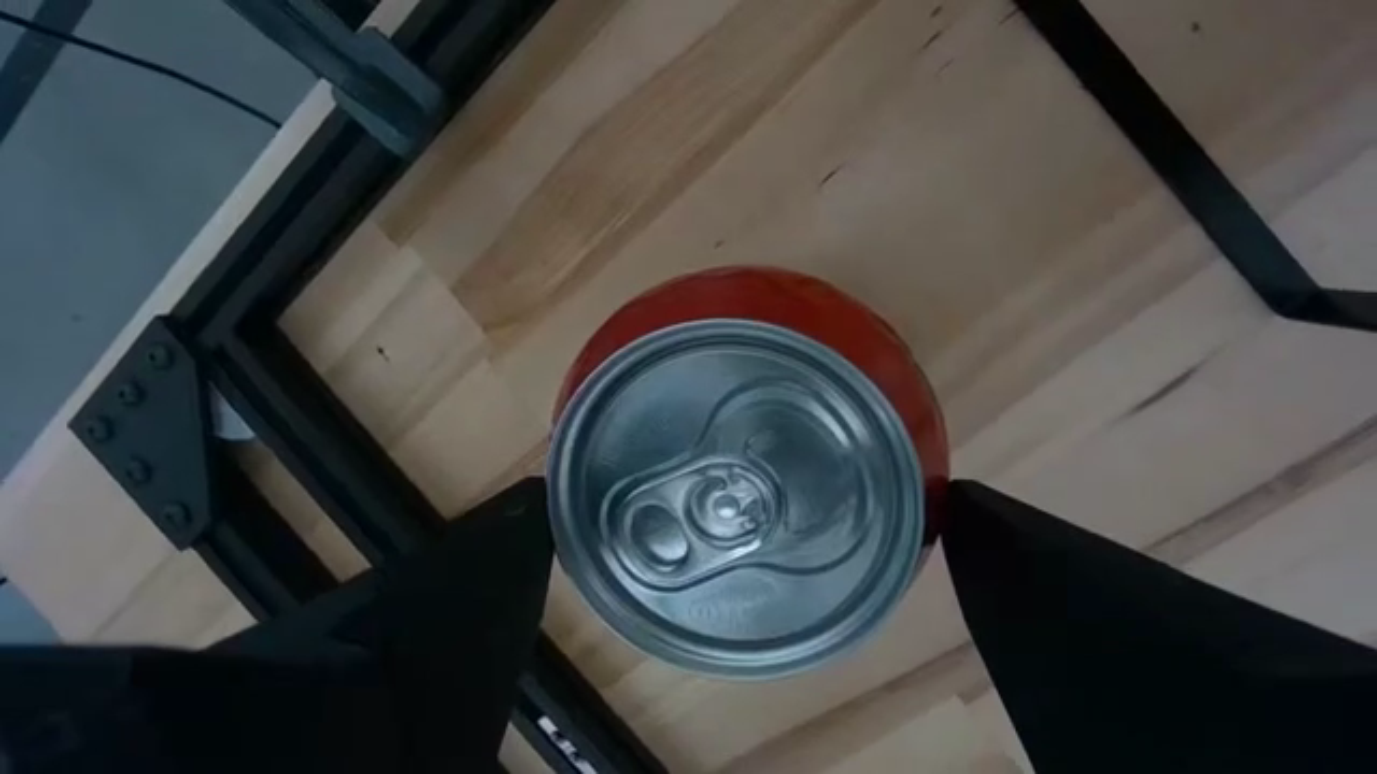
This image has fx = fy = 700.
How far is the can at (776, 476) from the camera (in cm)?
9.6
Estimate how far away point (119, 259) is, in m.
1.23
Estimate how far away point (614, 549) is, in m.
0.10
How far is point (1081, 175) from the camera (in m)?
0.19
